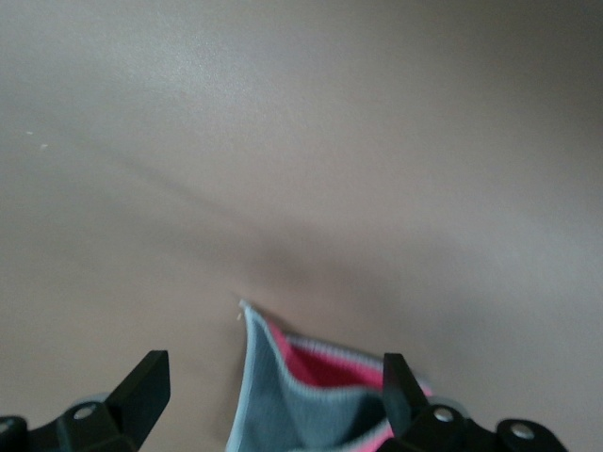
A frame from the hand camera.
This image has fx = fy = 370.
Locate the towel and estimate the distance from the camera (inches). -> (311,400), 9.2 inches
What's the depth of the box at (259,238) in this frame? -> Not in frame.
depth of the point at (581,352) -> 9.6 inches.
